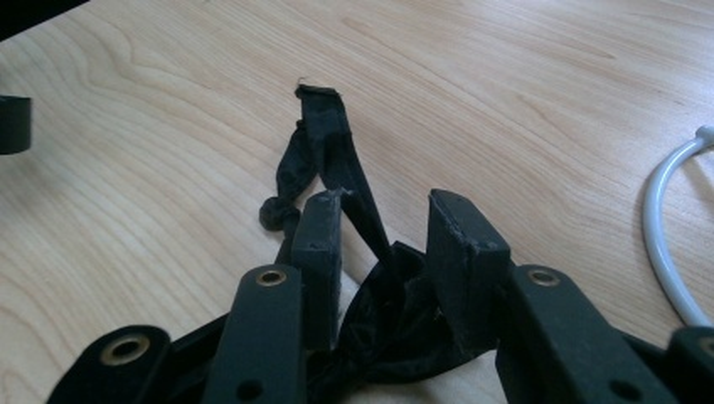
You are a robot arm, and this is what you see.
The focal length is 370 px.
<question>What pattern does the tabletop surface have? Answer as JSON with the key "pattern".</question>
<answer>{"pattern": "wood grain"}</answer>
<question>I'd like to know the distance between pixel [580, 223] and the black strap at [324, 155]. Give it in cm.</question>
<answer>About 10.5 centimeters</answer>
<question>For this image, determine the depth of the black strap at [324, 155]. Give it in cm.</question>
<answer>About 10.2 centimeters</answer>
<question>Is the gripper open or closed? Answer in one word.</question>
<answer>Open</answer>
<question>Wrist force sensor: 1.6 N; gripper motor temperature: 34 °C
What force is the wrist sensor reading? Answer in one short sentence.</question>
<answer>The wrist force sensor reads 1.6 N.</answer>
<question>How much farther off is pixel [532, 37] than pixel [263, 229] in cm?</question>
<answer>About 5.8 centimeters</answer>
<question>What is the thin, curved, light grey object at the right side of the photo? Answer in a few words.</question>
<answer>A cable or cord</answer>
